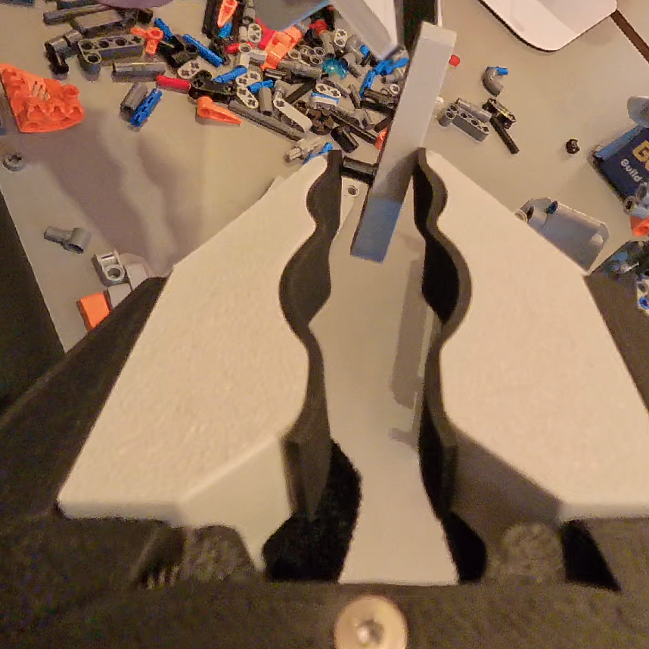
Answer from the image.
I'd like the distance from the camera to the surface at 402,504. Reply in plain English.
The camera is separated from the surface at 402,504 by 265mm.
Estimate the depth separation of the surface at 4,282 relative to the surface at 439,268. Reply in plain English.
The camera's distance to the surface at 4,282 is greater than its distance to the surface at 439,268 by 124mm.
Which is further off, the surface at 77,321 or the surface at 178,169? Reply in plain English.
Between the surface at 77,321 and the surface at 178,169, the greater distance from the camera belongs to the surface at 178,169.
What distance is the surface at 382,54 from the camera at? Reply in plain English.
The depth at the surface at 382,54 is 121mm.
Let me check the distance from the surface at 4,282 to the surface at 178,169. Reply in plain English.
The distance separating the surface at 4,282 and the surface at 178,169 is roughly 94mm.
